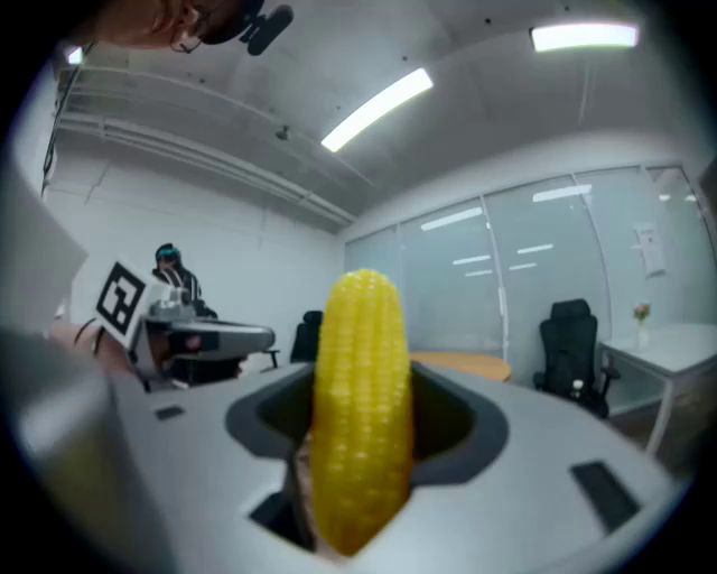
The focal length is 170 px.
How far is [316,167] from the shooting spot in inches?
88.43

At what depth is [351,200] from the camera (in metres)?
3.025

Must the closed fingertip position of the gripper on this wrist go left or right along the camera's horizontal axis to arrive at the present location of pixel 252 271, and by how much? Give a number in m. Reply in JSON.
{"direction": "left", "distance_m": 1.421}

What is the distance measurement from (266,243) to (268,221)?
360 millimetres

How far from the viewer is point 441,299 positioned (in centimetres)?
170.4

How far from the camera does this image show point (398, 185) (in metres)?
2.308

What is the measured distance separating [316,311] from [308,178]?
230.6cm

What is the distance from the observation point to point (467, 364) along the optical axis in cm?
105.0

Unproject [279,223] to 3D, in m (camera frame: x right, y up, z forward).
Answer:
(-1.249, 0.906, 2.350)

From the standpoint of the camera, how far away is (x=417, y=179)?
6.863ft

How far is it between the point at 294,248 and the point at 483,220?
2510 mm

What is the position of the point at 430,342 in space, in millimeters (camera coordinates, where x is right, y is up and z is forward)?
(756, -649, 1714)

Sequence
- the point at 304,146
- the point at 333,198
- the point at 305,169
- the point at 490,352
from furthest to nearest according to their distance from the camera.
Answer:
the point at 333,198, the point at 305,169, the point at 304,146, the point at 490,352

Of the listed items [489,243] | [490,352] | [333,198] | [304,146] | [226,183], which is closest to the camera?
[490,352]

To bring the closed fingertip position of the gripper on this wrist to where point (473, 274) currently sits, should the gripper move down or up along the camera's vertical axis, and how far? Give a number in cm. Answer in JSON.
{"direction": "up", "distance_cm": 14.3}

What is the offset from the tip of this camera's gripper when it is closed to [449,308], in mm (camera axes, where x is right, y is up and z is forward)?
(924, -215, 1523)

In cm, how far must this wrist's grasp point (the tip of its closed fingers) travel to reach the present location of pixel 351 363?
1.1

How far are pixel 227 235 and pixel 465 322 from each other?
294.6 centimetres

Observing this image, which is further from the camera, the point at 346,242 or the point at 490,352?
the point at 346,242

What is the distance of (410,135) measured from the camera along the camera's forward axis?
2016mm

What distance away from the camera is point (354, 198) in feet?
9.717

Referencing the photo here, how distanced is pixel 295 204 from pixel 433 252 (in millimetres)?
2289

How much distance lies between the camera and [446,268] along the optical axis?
170.8cm

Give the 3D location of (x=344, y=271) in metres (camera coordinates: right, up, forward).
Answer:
(-0.287, 0.190, 2.829)

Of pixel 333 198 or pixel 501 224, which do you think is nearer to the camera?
pixel 501 224

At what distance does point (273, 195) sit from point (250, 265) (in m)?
1.207

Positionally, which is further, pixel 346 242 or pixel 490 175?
pixel 346 242
